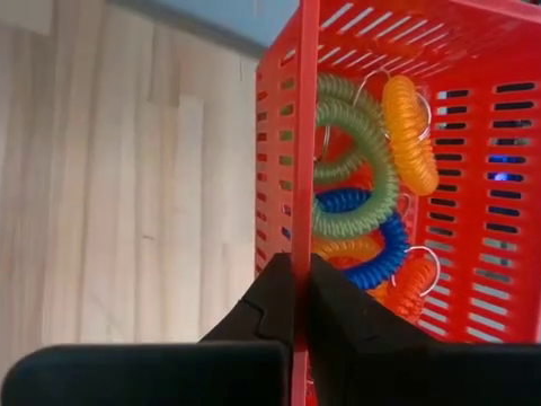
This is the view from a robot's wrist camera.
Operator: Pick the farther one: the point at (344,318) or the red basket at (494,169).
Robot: red basket at (494,169)
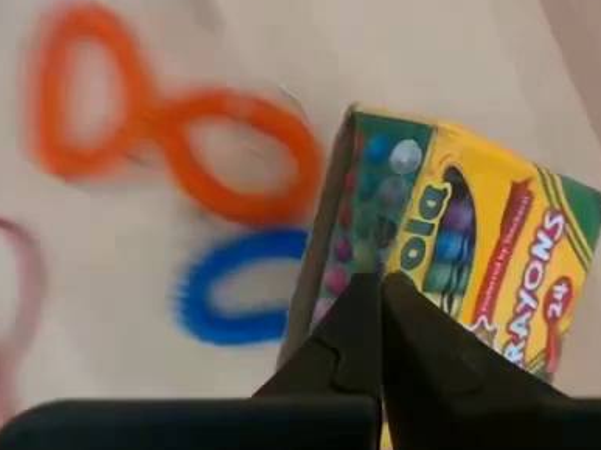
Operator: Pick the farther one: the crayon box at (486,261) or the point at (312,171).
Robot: point at (312,171)
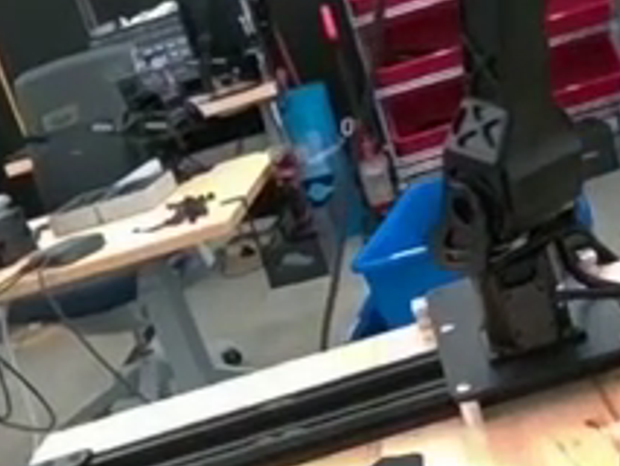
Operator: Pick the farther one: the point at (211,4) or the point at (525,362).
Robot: point at (211,4)
